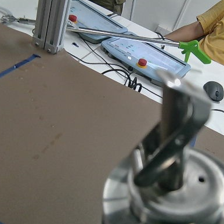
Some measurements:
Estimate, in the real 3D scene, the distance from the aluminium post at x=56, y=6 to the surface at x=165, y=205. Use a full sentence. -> The real-world distance between the aluminium post at x=56, y=6 and the surface at x=165, y=205 is approximately 0.515 m.
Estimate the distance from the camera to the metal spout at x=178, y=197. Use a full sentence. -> The camera depth at the metal spout at x=178, y=197 is 0.171 m.
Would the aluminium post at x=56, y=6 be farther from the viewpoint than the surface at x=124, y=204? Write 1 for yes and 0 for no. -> 1
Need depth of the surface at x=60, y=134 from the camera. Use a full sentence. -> The surface at x=60, y=134 lies at roughly 0.473 m from the camera.
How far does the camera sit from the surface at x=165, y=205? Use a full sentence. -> Judging by eye, the surface at x=165, y=205 is 0.168 m from the camera.
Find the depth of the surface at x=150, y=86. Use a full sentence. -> The camera is separated from the surface at x=150, y=86 by 0.860 m.
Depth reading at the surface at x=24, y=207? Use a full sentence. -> The distance from the camera to the surface at x=24, y=207 comes out to 0.363 m.
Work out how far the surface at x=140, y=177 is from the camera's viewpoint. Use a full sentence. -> The distance from the camera to the surface at x=140, y=177 comes out to 0.175 m.
